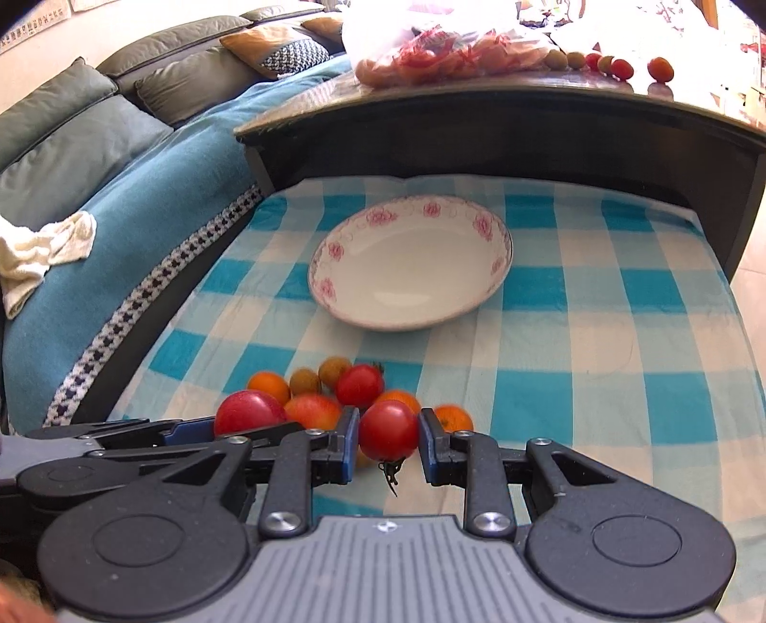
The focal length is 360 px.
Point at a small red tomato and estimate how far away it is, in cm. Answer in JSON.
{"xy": [389, 429], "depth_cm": 12.8}
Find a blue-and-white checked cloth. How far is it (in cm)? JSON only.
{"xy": [599, 345], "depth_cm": 23.6}
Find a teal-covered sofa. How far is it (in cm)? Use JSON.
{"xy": [120, 201], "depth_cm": 32.4}
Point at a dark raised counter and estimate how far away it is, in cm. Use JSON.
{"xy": [503, 130], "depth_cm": 30.7}
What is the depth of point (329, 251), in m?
0.348
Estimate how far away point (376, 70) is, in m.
0.296
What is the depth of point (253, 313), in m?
0.352
